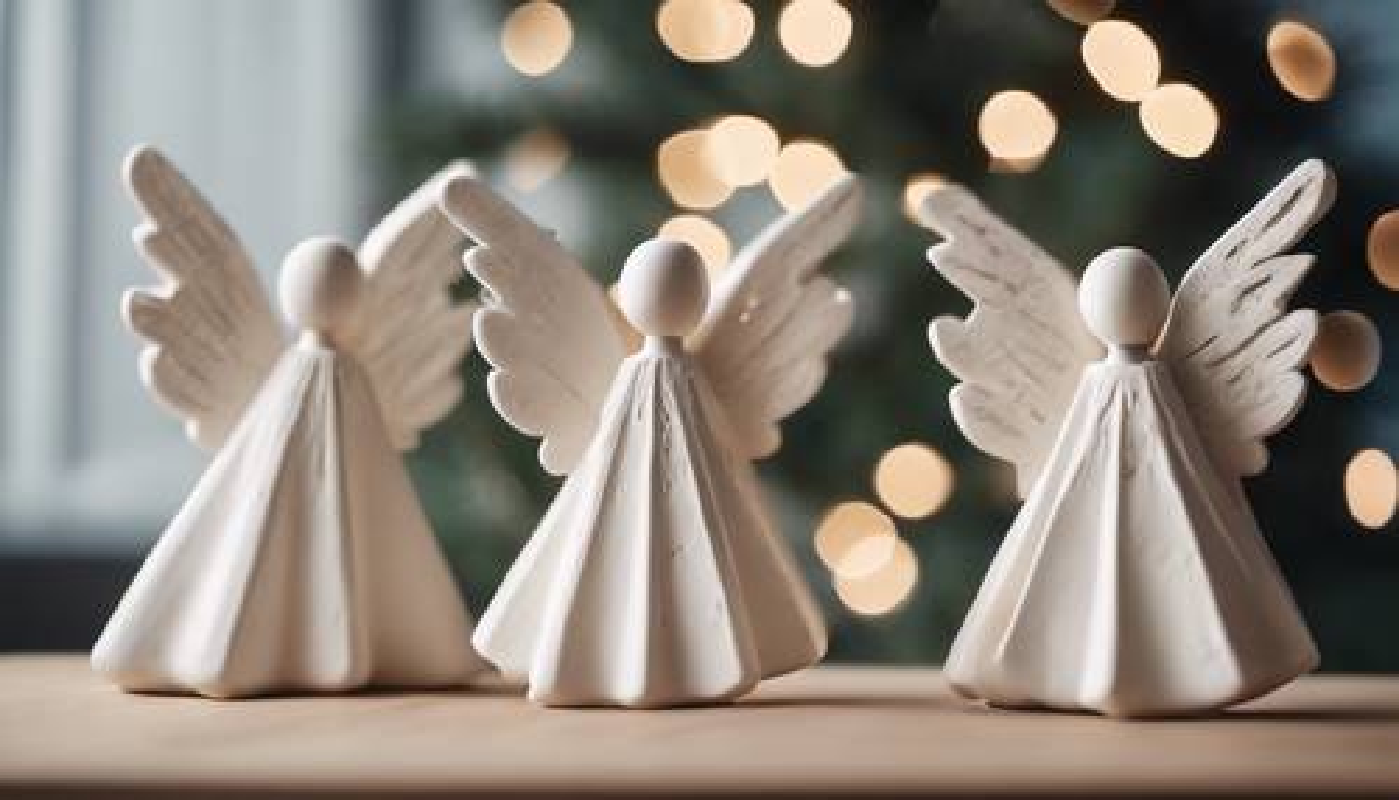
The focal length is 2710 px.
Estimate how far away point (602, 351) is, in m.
0.641
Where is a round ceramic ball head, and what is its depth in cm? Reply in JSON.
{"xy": [1123, 297], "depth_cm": 61.2}
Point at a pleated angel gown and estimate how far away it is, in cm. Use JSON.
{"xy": [295, 558], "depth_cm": 63.8}
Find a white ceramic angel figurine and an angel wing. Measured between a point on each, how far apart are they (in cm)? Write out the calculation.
White ceramic angel figurine: pixel (1128, 460), depth ≈ 61.3 cm
Angel wing: pixel (1249, 325), depth ≈ 61.8 cm
Gap in the image plane ≈ 4.2 cm
Depth gap = 61.8 − 61.3 = 0.5 cm
Distance = √(gap in the image plane² + depth gap²) = √(4.2² + 0.5²) = 4.2 cm
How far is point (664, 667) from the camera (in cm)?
60.8
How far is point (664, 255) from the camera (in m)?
0.623
